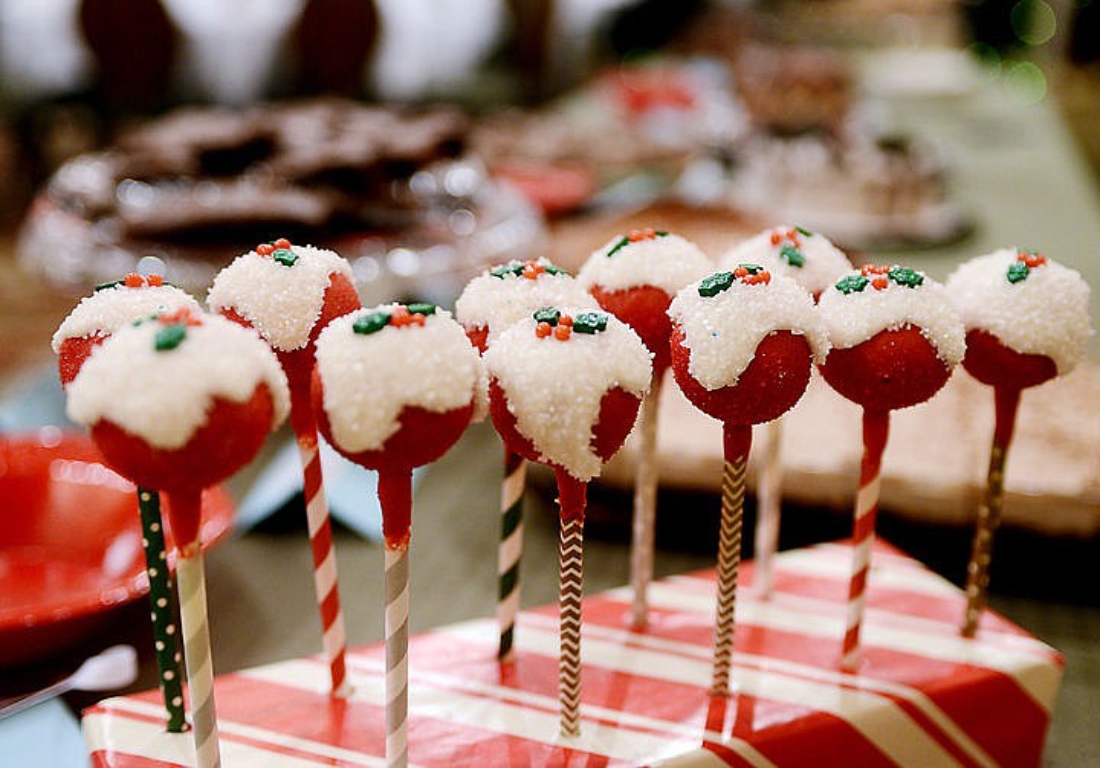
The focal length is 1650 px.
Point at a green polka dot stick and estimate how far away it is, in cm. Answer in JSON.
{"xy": [162, 608], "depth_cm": 43.3}
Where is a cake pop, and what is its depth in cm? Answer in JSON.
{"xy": [148, 503], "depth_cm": 42.3}
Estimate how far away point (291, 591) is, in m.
0.545
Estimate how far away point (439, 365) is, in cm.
37.7
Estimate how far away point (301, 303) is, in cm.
41.2
